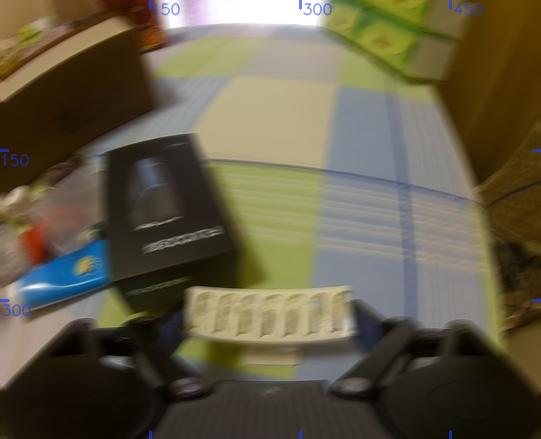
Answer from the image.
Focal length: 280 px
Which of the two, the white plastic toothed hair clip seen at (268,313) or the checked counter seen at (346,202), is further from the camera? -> checked counter
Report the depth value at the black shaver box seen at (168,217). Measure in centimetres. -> 16.3
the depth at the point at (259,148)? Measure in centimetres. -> 27.0
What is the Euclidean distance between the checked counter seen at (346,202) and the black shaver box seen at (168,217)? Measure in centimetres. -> 14.2
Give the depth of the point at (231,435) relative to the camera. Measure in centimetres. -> 4.0
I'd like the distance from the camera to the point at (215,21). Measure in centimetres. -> 119.0
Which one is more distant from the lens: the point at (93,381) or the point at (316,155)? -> point at (316,155)
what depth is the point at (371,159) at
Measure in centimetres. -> 25.9
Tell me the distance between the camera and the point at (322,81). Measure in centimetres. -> 34.8
